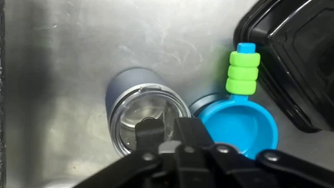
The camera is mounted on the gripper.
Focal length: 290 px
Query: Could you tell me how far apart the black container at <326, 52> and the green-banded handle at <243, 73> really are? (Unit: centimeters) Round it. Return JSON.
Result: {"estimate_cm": 11}
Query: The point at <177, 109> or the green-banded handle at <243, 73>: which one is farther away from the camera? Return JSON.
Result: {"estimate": "green-banded handle at <243, 73>"}
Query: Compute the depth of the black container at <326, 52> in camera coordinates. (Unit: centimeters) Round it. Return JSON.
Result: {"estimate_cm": 39}
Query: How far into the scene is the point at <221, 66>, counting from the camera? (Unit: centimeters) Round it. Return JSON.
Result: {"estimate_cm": 42}
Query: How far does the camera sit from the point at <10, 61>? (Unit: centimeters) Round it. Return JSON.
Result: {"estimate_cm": 36}
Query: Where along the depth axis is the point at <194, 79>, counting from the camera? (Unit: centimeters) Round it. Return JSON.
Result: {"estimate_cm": 42}
